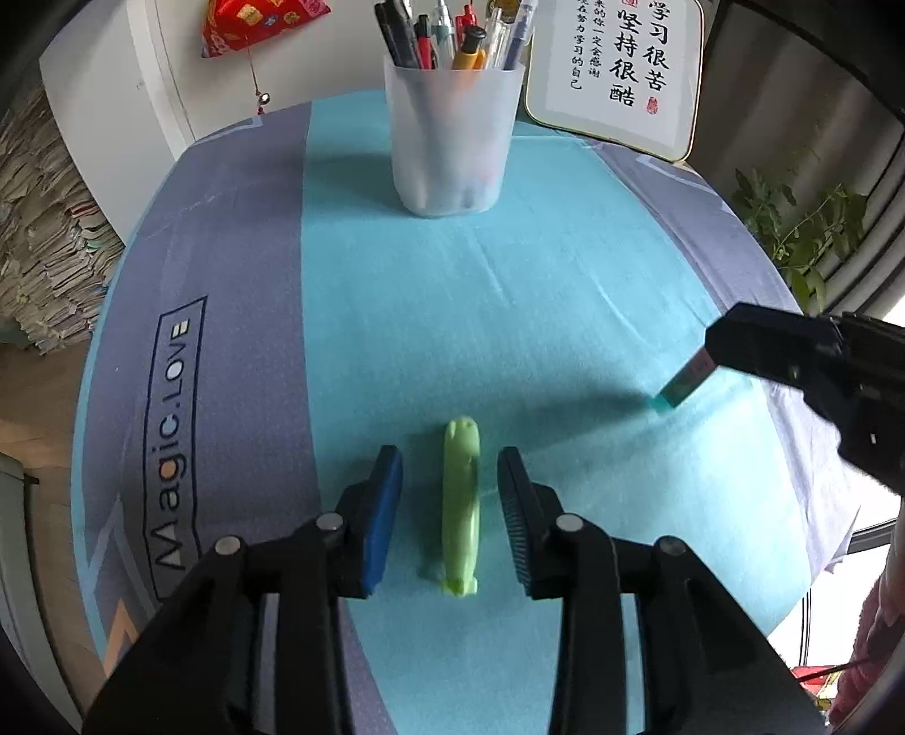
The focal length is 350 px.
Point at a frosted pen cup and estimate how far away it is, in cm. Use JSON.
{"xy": [451, 121], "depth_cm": 13.7}
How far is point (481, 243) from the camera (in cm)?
18.6
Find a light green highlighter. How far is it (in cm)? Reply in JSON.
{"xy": [463, 440], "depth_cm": 12.6}
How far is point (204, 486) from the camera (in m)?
0.117
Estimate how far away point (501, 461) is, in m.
0.116
